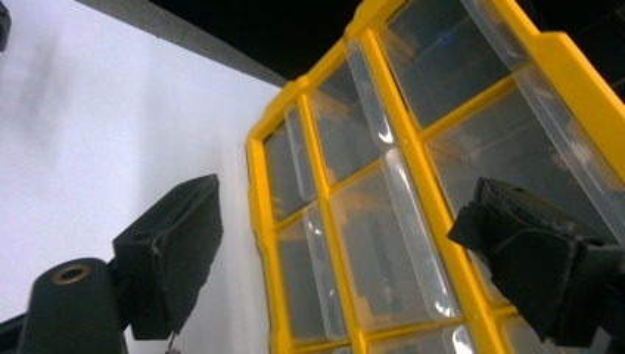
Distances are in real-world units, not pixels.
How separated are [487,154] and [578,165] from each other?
0.165 ft

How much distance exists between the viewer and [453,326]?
18.8cm

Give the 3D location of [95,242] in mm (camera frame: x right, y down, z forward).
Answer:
(-179, 55, 263)

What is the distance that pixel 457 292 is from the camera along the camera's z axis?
19.2 cm

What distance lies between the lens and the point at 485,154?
0.201 m

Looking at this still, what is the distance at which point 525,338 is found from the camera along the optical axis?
0.169 metres

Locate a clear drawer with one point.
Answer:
[383, 244]

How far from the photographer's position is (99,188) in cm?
28.4

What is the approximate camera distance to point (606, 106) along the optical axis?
0.151 metres

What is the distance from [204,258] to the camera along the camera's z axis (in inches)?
3.24

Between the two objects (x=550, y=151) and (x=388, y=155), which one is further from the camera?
(x=388, y=155)

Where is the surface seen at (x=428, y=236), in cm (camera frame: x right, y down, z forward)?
(7.6, 4.0, 21.0)

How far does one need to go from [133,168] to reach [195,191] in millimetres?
271

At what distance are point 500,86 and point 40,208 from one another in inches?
13.49

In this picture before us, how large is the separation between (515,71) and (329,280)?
0.654 ft

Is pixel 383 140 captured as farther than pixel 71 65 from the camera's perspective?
No

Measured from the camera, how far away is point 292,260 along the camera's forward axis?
1.062 feet

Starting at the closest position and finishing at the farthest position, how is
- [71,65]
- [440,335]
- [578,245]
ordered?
[578,245] → [440,335] → [71,65]
